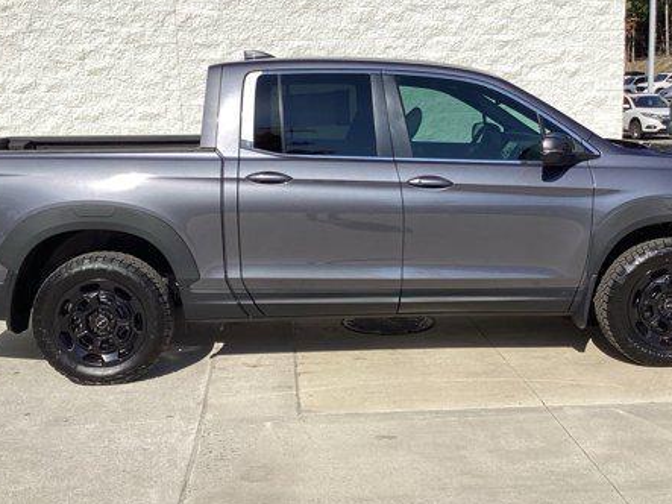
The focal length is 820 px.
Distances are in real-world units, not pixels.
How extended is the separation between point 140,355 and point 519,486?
7.56 ft

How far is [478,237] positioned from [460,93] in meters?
0.87

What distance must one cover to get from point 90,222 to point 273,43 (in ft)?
20.8

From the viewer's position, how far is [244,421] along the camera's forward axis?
4.29 m

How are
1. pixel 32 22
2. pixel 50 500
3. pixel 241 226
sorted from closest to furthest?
pixel 50 500, pixel 241 226, pixel 32 22

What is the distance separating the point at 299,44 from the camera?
10.4 meters

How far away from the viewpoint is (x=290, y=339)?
5637 mm

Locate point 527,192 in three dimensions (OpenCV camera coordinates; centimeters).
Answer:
(110, -34, 469)

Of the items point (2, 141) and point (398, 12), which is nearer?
point (2, 141)

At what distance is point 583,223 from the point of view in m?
4.72

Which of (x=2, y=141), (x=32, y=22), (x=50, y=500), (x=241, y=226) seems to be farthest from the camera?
(x=32, y=22)

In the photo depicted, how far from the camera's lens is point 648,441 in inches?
156

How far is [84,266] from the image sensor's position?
4.65 metres

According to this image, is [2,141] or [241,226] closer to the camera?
[241,226]

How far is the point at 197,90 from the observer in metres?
10.5

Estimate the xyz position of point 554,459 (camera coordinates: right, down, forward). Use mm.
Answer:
(1011, 957, 3805)

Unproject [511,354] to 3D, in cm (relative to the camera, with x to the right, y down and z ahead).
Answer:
(113, 65, 525)

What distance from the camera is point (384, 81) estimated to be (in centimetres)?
476

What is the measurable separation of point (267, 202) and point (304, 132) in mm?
475

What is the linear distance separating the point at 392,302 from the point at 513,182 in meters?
0.98

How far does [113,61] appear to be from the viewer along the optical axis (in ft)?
33.9

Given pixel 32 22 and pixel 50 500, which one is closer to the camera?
pixel 50 500

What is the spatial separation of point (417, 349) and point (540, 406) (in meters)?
1.10
